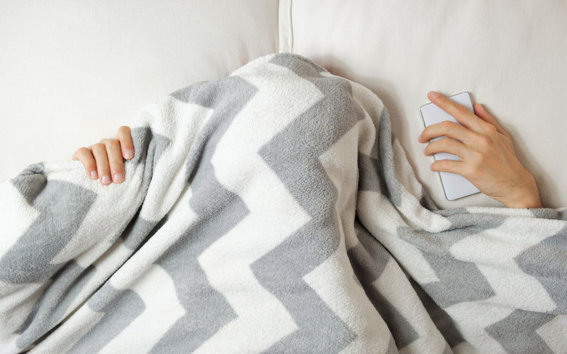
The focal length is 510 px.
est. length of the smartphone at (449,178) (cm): 14.0
